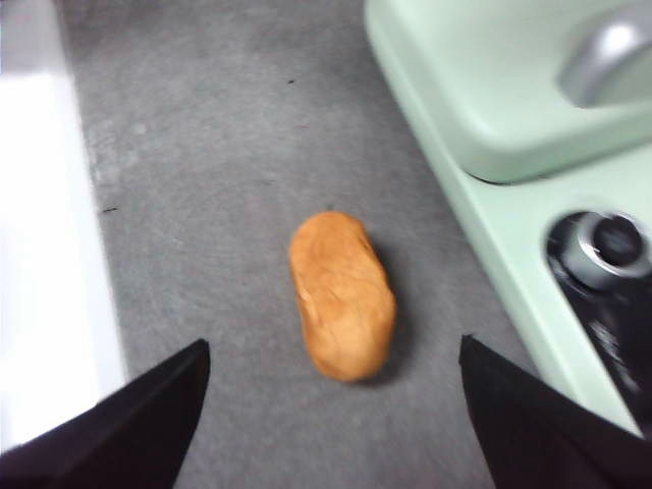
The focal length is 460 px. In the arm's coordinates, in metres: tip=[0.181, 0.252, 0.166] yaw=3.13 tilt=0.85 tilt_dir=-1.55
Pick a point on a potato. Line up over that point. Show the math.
Potato: at (344, 297)
Spot straight below the gripper: (340, 420)
Error right in the picture ≈ 0.002 m
Error up in the picture ≈ 0.052 m
Picture right, in the arm's axes = (cos(yaw), sin(yaw)) = (cos(3.13), sin(3.13)) = (-1.000, 0.012)
Picture up, in the arm's axes = (-sin(yaw), cos(yaw)) = (-0.012, -1.000)
Move = error right · picture right + error up · picture up = 0.002 · (-1.000, 0.012) + 0.052 · (-0.012, -1.000) = (-0.003, -0.052) m
Goal = tip + move = (0.181, 0.252) + (-0.003, -0.052) = (0.178, 0.200) m
Length of the move = √((-0.003)² + (-0.052)²) = 0.052 m
Lined up to begin with (within 0.02 m)? 0.052 ≥ 0.02, so no
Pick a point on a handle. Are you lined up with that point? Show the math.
Handle: at (623, 36)
Spot straight below the gripper: (340, 420)
Error right in the picture ≈ 0.123 m
Error up in the picture ≈ 0.141 m
Picture right, in the arm's axes = (cos(yaw), sin(yaw)) = (cos(3.13), sin(3.13)) = (-1.000, 0.012)
Picture up, in the arm's axes = (-sin(yaw), cos(yaw)) = (-0.012, -1.000)
Move = error right · picture right + error up · picture up = 0.123 · (-1.000, 0.012) + 0.141 · (-0.012, -1.000) = (-0.125, -0.140) m
Goal = tip + move = (0.181, 0.252) + (-0.125, -0.140) = (0.056, 0.112) m
Length of the move = √((-0.125)² + (-0.140)²) = 0.188 m
Lined up (within 0.02 m)? 0.188 ≥ 0.02, so no
